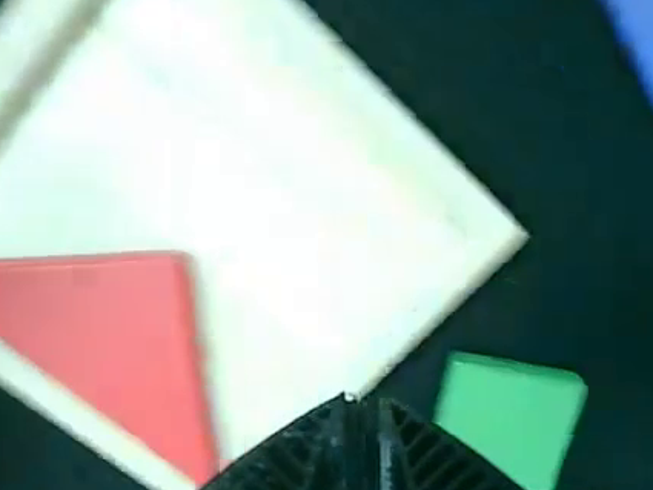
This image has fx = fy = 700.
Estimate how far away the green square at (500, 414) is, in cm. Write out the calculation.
Real size ≈ 3.9 cm
Edges: (438, 394), (572, 438)
Size in the image = sqrt((572 - 438)^2 + (438 - 394)^2) = 141 px
Distance from the camera = focal length * real size / size in the image = 700 * 3.9 / 141 = 19.4 cm
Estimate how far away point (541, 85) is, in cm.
16.8
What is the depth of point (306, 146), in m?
0.170
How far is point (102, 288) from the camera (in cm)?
18.1
